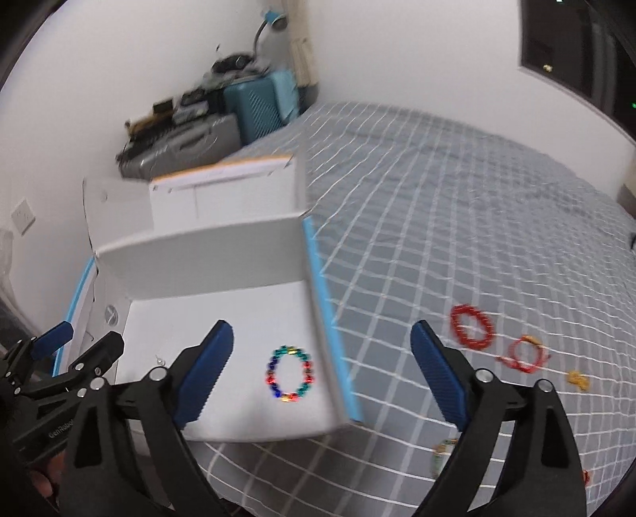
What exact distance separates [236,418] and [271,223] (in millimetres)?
238

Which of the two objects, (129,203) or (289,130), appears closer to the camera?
(129,203)

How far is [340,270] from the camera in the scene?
0.381m

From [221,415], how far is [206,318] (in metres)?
0.144

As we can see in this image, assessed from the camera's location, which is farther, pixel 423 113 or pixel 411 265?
pixel 423 113

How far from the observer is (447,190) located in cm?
58.4

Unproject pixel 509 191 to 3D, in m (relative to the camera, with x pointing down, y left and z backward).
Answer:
(-0.216, -0.583, -0.592)

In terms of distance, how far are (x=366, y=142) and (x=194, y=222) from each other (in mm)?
633

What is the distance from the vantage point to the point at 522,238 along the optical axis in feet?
1.460

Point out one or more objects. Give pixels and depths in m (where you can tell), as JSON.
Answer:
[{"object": "beaded bracelet", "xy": [290, 374]}, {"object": "bed", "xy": [457, 191], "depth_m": 0.583}, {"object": "box", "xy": [206, 251], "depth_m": 0.296}]

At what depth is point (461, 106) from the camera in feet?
2.610

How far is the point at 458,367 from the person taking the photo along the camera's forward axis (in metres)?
0.074

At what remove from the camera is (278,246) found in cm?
31.3

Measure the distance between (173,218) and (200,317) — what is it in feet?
0.901

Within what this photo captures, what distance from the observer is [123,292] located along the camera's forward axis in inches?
12.21

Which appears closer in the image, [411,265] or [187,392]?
[187,392]

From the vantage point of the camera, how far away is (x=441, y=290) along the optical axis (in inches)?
13.59

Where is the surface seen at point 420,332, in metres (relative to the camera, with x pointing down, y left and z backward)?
(0.033, -0.043, -0.102)
